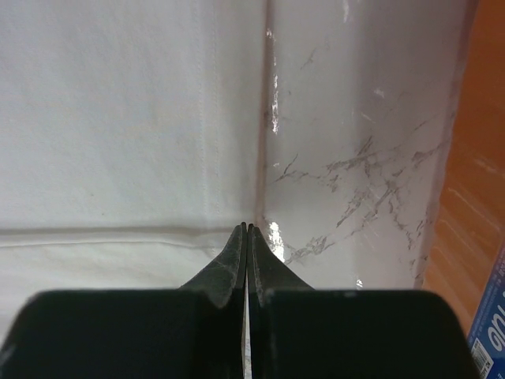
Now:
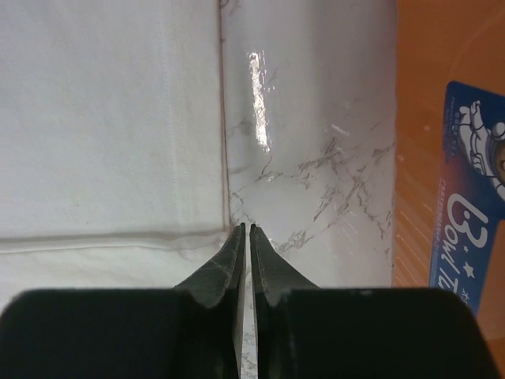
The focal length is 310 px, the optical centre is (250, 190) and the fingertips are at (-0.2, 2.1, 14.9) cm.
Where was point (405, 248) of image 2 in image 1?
[441, 262]
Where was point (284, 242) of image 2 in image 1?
[301, 247]
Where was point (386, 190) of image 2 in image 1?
[421, 198]
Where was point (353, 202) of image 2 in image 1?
[383, 209]
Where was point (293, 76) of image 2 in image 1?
[333, 62]
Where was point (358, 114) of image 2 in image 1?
[402, 111]
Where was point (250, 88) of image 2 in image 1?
[282, 71]
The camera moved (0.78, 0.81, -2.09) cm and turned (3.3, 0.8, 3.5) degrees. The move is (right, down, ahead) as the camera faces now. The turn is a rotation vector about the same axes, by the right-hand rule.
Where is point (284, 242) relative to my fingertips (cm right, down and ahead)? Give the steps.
Same point in image 1: (301, 247)
Lens distortion: small
Corrected for the turn = (301, 247) rotated by (-3.3, -0.8, -3.5) degrees = (301, 262)
Shift in y = 262 - 242 = 20 px
Pixels from centre = 262 - 190 = 72 px
Depth = (focal length * move down - pixels from centre * move ahead) / shift = (310 * 0.81 - 72 * (-2.09)) / 20 = (251.1 - (-150.48)) / 20 = 401.58 / 20 = 20.1 cm
Right of the camera = (x - centre x) * depth / focal length = (284 - 250) * 20.1 / 310 = 2.2 cm
Down from the camera = (y - centre y) * depth / focal length = (242 - 190) * 20.1 / 310 = 3.4 cm
From the fingertips = (right, down, depth) - fingertips = (2.2, 3.4, 20.1) - (-0.2, 2.1, 14.9) = (2.4, 1.3, 5.2) cm
Between the fingers? no
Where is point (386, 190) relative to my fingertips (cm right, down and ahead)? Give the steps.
Same point in image 1: (421, 198)
Lens distortion: small
Corrected for the turn = (421, 198) rotated by (-3.3, -0.8, -3.5) degrees = (416, 205)
Shift in x = 416 - 386 = 30 px
Pixels from centre = 416 - 250 = 166 px
Depth = (focal length * move right - pixels from centre * move ahead) / shift = (310 * 0.78 - 166 * (-2.09)) / 30 = (241.8 - (-346.94)) / 30 = 588.74 / 30 = 19.6 cm
Right of the camera = (x - centre x) * depth / focal length = (386 - 250) * 19.6 / 310 = 8.6 cm
Down from the camera = (y - centre y) * depth / focal length = (190 - 190) * 19.6 / 310 = 0.0 cm
From the fingertips = (right, down, depth) - fingertips = (8.6, 0.0, 19.6) - (-0.2, 2.1, 14.9) = (8.8, -2.1, 4.7) cm
Between the fingers? no
